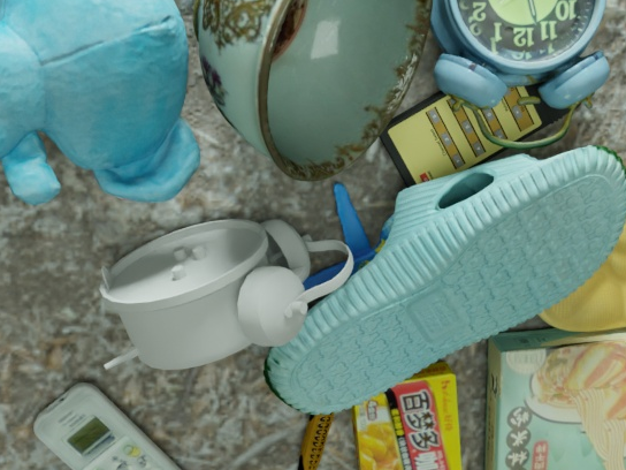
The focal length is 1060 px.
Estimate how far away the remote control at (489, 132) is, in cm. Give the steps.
Edges: (393, 162), (574, 108)
Real span across the line of sight ≈ 12.8 cm
Apparent span = √((574 − 393)² + (162 − 108)²) = 189 px
Distance from the camera = focal length × real span / apparent span = 1060 × 12.8 / 189 = 71.8 cm
